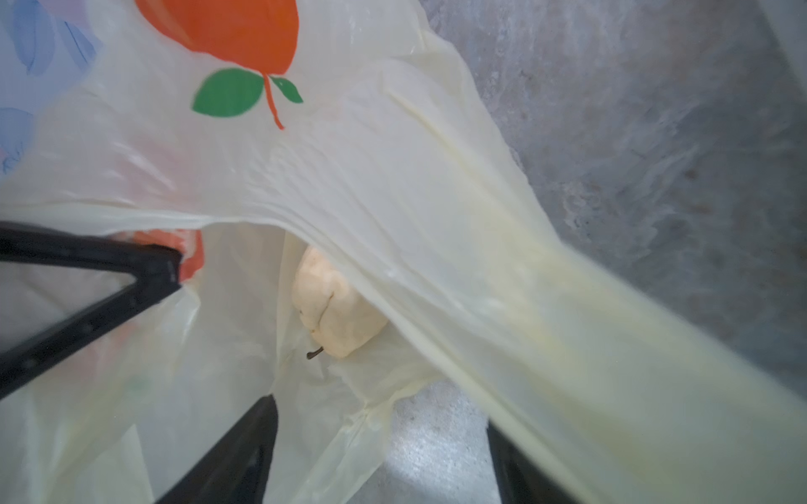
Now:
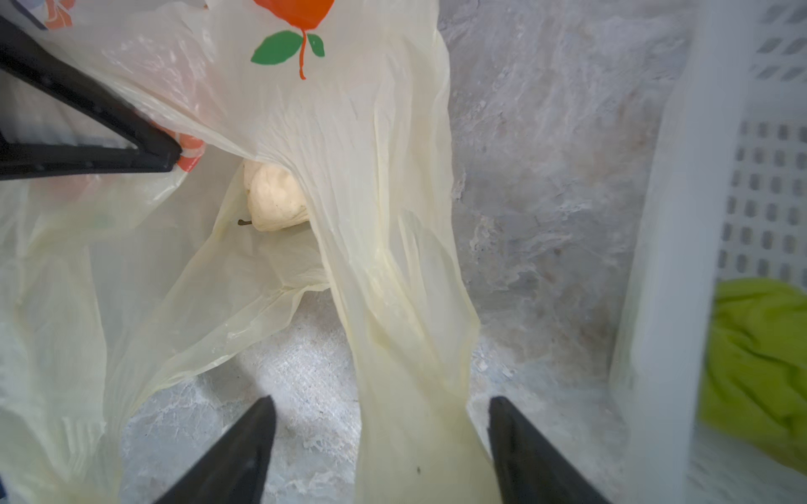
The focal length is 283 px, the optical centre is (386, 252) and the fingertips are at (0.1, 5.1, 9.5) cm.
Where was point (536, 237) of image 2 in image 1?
[649, 172]
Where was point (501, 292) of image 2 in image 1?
[643, 259]
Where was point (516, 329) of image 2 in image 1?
[696, 296]
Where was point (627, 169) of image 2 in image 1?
[722, 34]
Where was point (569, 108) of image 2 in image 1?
[600, 20]
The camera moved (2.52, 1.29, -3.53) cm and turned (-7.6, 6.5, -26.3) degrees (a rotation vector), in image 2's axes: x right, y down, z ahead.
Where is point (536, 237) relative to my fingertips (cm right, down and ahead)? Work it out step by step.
In image 1: (649, 172)
Lens distortion: small
Corrected for the turn = (649, 172) rotated by (7.6, -6.5, 26.3) degrees = (614, 252)
Shift in x = 614 - 536 = 78 px
Pixels from centre = 614 - 386 = 228 px
Depth = (focal length * move right - pixels from centre * move ahead) / shift = (283 * 2.52 - 228 * (-3.53)) / 78 = (713.16 - (-804.84)) / 78 = 1518 / 78 = 19.5 cm
Right of the camera = (x - centre x) * depth / focal length = (536 - 386) * 19.5 / 283 = 10.3 cm
Down from the camera = (y - centre y) * depth / focal length = (237 - 252) * 19.5 / 283 = -1.0 cm
Offset = (right, down, depth) - fingertips = (10.3, -1.0, 19.5) - (0.1, 5.1, 9.5) = (10.2, -6.1, 10.0) cm
Between the fingers? no
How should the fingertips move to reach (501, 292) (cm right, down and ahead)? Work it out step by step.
In image 1: (643, 259)
Lens distortion: small
Corrected for the turn = (643, 259) rotated by (7.6, -6.5, 26.3) degrees = (569, 319)
Shift in x = 569 - 501 = 68 px
Pixels from centre = 569 - 386 = 183 px
Depth = (focal length * move right - pixels from centre * move ahead) / shift = (283 * 2.52 - 183 * (-3.53)) / 68 = (713.16 - (-645.99)) / 68 = 1359.15 / 68 = 20.0 cm
Right of the camera = (x - centre x) * depth / focal length = (501 - 386) * 20.0 / 283 = 8.1 cm
Down from the camera = (y - centre y) * depth / focal length = (292 - 252) * 20.0 / 283 = 2.8 cm
Offset = (right, down, depth) - fingertips = (8.1, 2.8, 20.0) - (0.1, 5.1, 9.5) = (8.0, -2.3, 10.5) cm
Between the fingers? no
